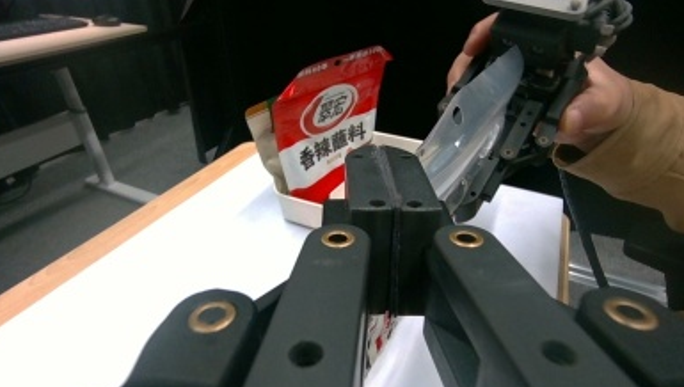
Operator: How far does point x=34, y=364 lie from the point of view of this shot?
Robot: 14.1 in
Operator: Is the separation between point x=448, y=347 and the camera under 6 in?
Robot: yes
Operator: Can you tell how far point x=509, y=52 is from the camera?
Robot: 9.3 in
Operator: If I'm looking through this camera, how far away is point x=128, y=197?
Robot: 70.4 in
